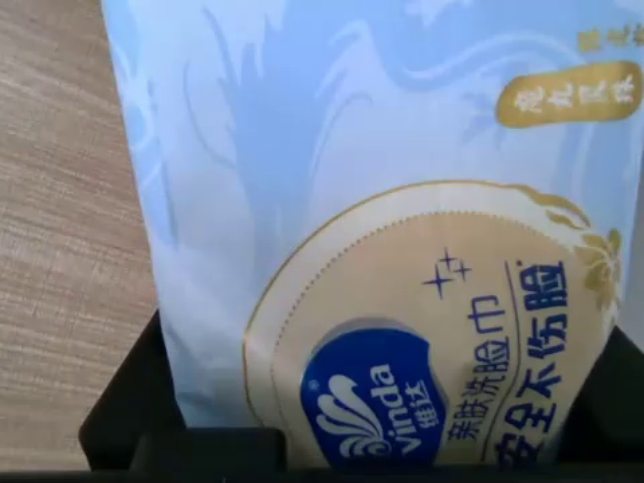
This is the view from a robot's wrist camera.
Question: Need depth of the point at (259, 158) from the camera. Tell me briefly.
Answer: Along the camera's viewing axis, the point at (259, 158) is 62 mm out.

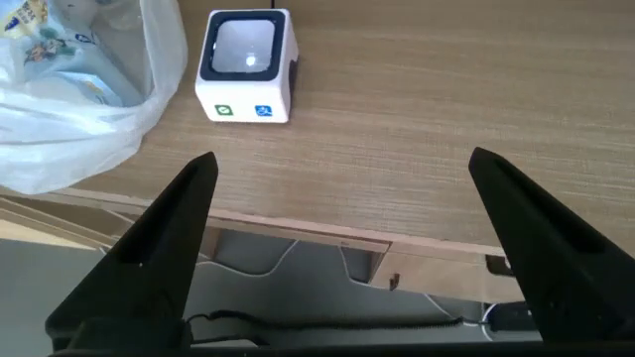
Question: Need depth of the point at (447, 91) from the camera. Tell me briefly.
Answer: Along the camera's viewing axis, the point at (447, 91) is 387 mm out.

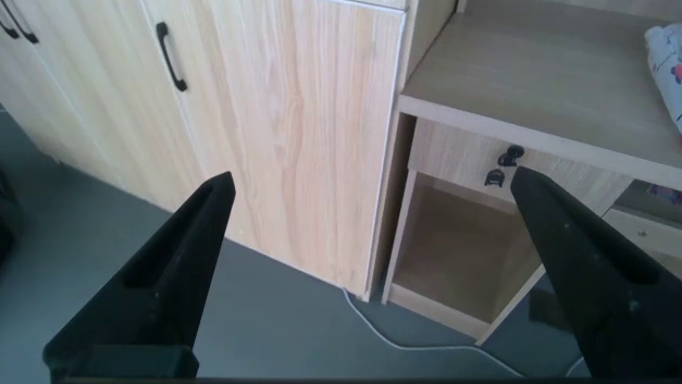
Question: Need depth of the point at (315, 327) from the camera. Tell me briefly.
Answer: Along the camera's viewing axis, the point at (315, 327) is 1014 mm out.

